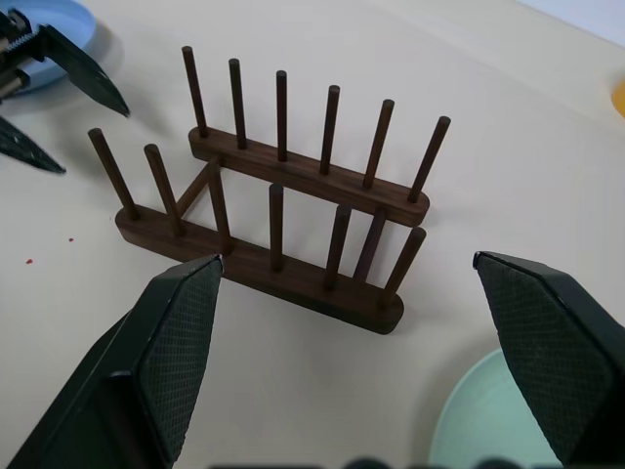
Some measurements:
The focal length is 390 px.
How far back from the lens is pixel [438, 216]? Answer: 306 millimetres
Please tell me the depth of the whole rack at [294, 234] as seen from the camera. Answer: 287 millimetres
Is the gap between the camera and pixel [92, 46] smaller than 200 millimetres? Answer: no
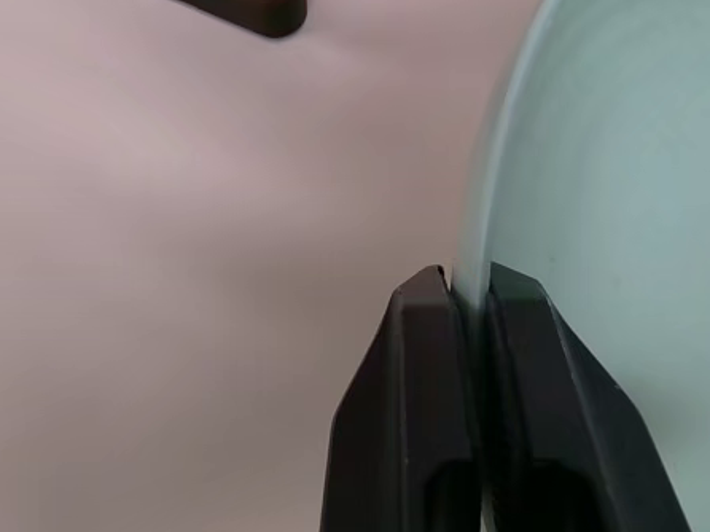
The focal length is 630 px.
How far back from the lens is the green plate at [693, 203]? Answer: 133 millimetres
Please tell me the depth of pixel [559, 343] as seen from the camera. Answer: 71 millimetres
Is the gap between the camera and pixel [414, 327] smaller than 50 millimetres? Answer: no
